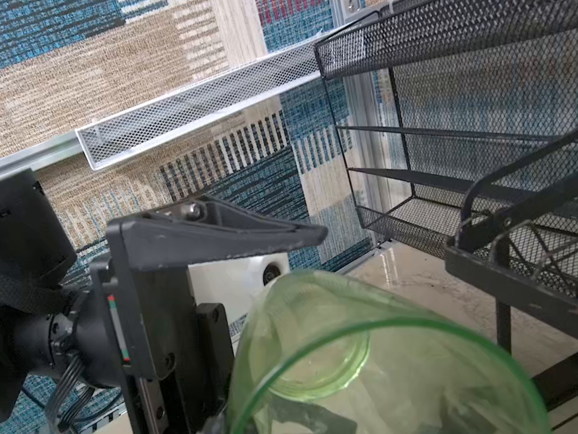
- does the surface at <63, 201> sit further than 0.26 metres away from the lens
- Yes.
- What distance is the surface at <143, 161> from the camera at? Use a full sentence.
- The camera is separated from the surface at <143, 161> by 0.522 metres.
- What's the camera's distance to the surface at <284, 55>? Use a full sentence.
- From the viewpoint of this photo, the surface at <284, 55> is 0.559 metres away.
- For this image, determine the depth of the surface at <398, 79>. Use a full sentence.
- Seen from the camera, the surface at <398, 79> lies at a depth of 0.634 metres.
- Let me know the depth of the surface at <575, 317>. Use a full sentence.
- The surface at <575, 317> appears at a camera distance of 0.168 metres.
- need distance the surface at <482, 238> to the surface at <63, 201>
Use a full sentence.
- The surface at <63, 201> lies at a distance from the surface at <482, 238> of about 0.519 metres.
- Range to the surface at <482, 238>? Use a full sentence.
- Measured from the camera, the surface at <482, 238> is 0.241 metres away.
- How far away from the viewer does the surface at <32, 25> sit? Use a full sentence.
- The photo places the surface at <32, 25> at a depth of 0.418 metres.
